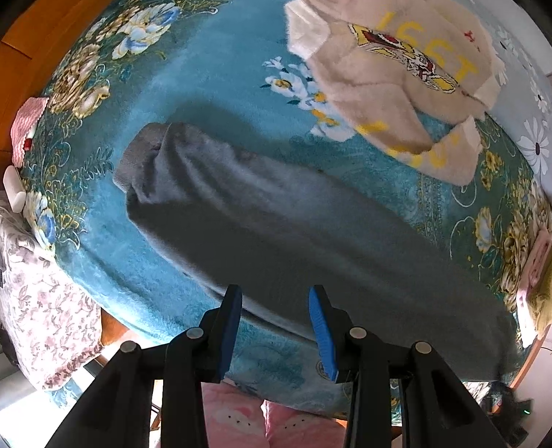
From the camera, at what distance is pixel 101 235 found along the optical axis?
261 millimetres

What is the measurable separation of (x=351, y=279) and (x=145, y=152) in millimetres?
294

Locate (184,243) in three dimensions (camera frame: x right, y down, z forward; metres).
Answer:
(-0.102, 0.022, 0.237)

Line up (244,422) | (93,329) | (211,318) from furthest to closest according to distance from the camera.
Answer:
(93,329), (244,422), (211,318)

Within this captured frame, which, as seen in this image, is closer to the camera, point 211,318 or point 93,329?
point 211,318

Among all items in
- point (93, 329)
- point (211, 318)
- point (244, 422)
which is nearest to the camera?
point (211, 318)

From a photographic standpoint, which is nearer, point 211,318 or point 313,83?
point 211,318

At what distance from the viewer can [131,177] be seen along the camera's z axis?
23.5 cm

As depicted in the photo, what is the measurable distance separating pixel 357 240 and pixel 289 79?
23.1cm

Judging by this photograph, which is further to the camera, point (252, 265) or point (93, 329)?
point (93, 329)

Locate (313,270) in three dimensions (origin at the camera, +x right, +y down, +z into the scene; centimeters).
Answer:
(4.2, 5.2, 24.5)

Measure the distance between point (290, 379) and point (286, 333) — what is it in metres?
0.08

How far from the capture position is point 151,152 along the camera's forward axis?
0.24 m

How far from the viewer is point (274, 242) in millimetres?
249

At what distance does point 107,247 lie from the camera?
10.29 inches

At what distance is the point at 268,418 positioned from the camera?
0.982 feet

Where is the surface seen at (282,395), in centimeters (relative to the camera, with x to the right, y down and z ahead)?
(1.1, 24.6, 25.4)

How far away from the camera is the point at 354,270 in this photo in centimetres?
24.6

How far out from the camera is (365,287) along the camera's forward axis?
0.798 ft

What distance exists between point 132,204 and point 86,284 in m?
0.18

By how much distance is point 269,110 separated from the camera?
0.865 ft

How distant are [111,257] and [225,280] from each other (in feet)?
0.62

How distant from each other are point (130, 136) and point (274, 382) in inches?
16.12
